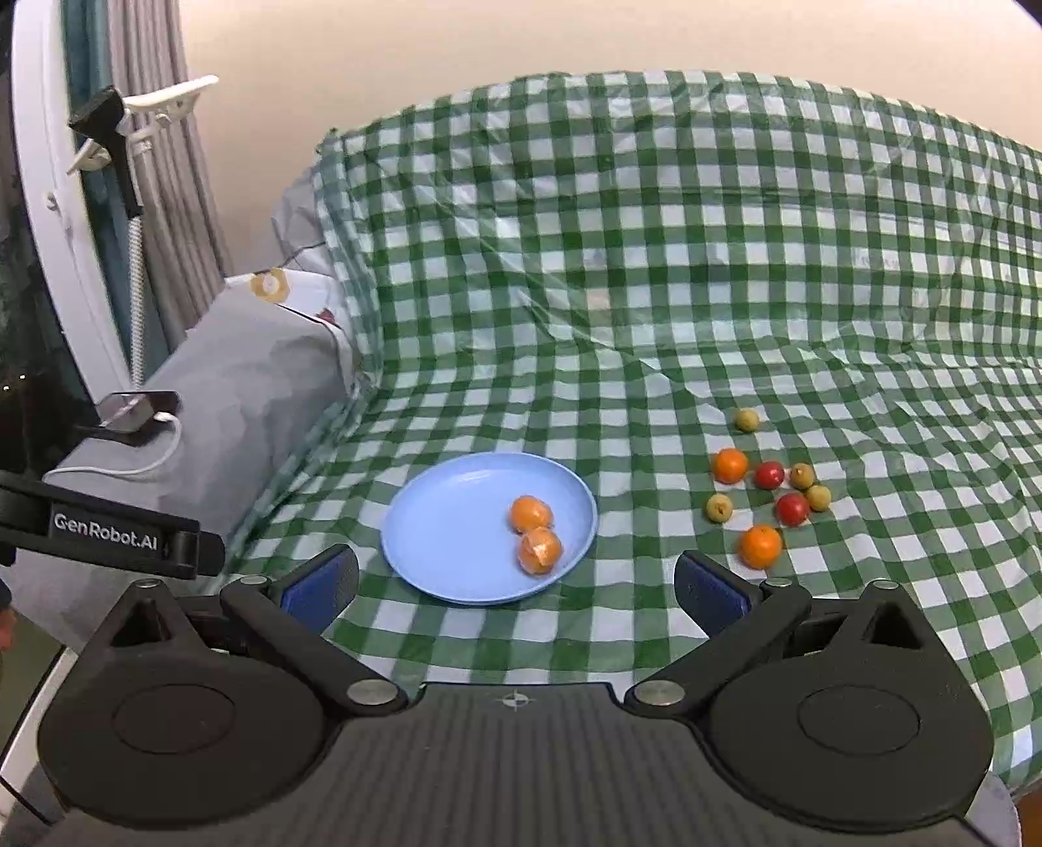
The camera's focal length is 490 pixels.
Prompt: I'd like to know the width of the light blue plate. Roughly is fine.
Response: 0.20 meters

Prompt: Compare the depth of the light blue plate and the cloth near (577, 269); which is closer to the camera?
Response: the light blue plate

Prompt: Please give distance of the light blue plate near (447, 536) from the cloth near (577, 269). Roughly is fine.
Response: 0.43 meters

